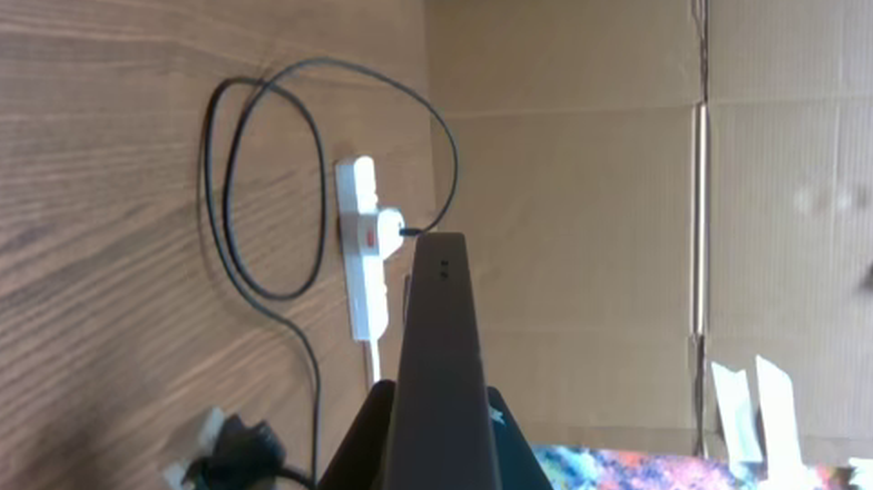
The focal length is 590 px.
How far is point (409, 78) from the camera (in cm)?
89.8
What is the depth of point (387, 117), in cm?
80.3
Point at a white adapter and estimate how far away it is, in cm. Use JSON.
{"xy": [369, 222], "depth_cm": 63.1}
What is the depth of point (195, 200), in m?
0.410
